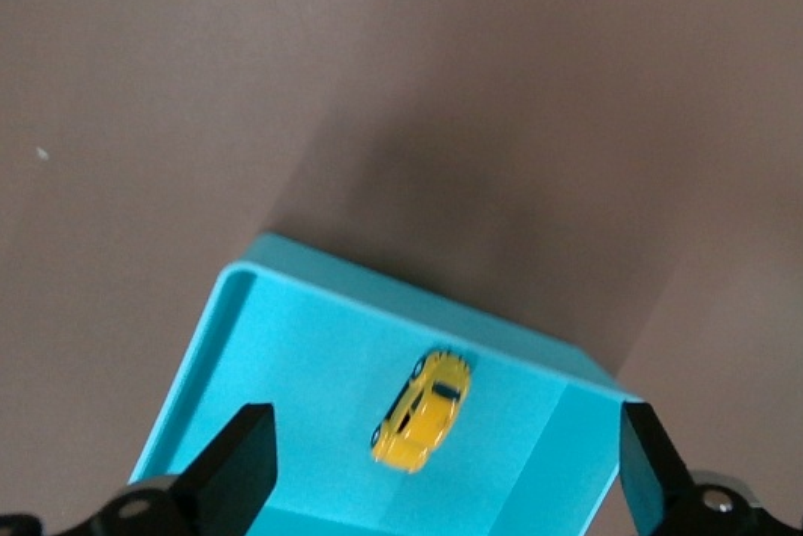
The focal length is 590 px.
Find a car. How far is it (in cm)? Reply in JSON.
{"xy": [423, 409], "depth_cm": 46.3}
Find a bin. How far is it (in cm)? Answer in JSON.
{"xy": [595, 465], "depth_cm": 46.0}
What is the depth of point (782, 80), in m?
0.522
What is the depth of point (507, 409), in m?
0.518
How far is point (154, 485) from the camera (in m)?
0.115
